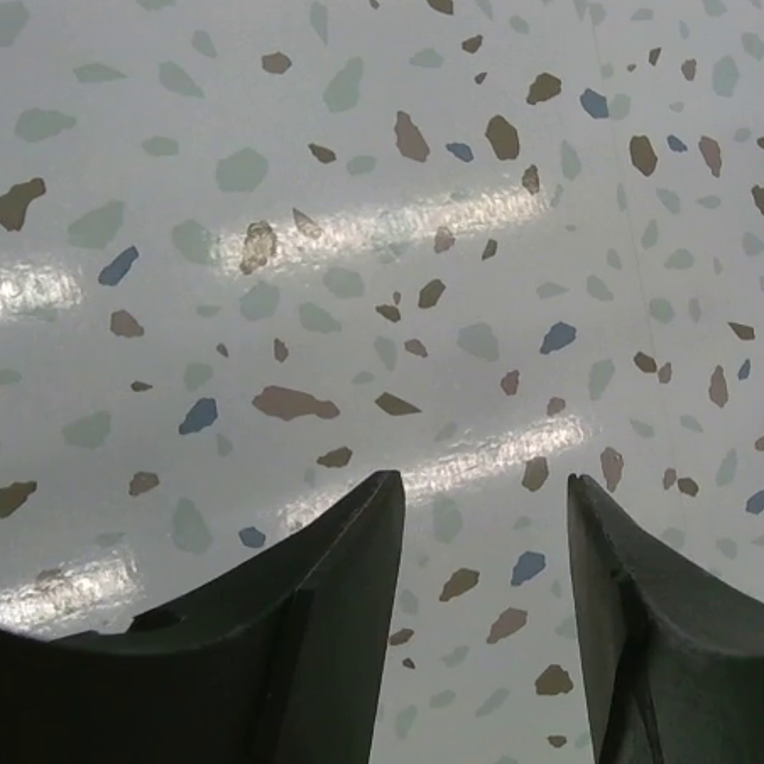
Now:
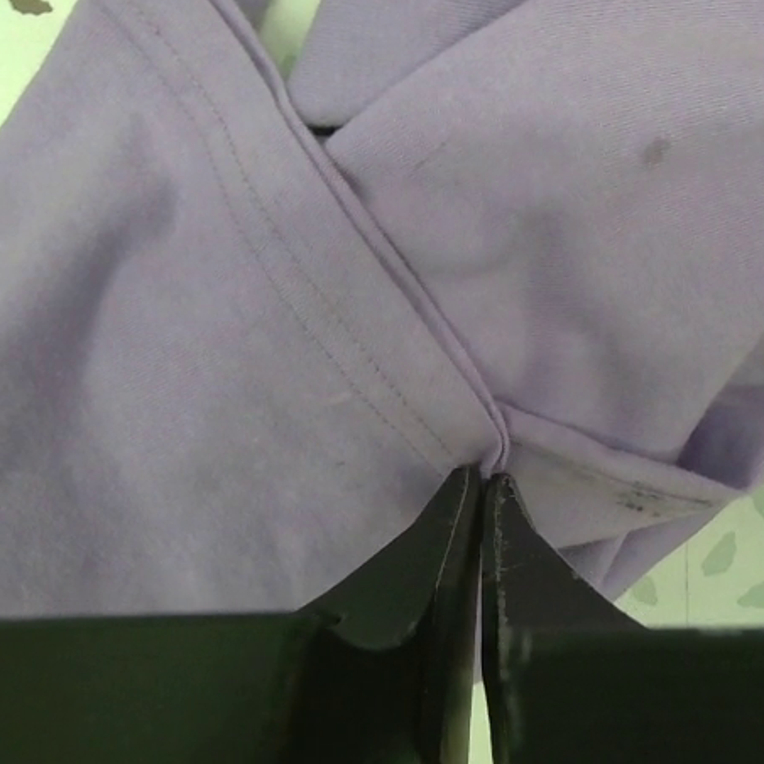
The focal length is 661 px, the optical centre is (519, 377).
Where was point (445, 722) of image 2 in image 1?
on the gripper
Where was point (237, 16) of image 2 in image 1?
out of view
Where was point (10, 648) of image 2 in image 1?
on the gripper
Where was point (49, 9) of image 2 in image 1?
out of view
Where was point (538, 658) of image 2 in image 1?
on the gripper
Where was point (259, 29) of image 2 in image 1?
out of view
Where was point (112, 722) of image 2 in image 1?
on the gripper
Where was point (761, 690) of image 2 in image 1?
on the gripper
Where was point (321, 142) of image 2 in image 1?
out of view
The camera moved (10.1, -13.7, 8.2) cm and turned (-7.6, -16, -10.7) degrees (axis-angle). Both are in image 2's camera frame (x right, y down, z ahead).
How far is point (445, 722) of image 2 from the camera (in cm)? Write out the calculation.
Same point in image 1: it moves with the camera, so can't triangulate
Depth by eye ≈ 6.7 cm
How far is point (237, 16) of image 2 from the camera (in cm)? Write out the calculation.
Same point in image 1: out of view, so can't triangulate
Depth by eye ≈ 12.9 cm
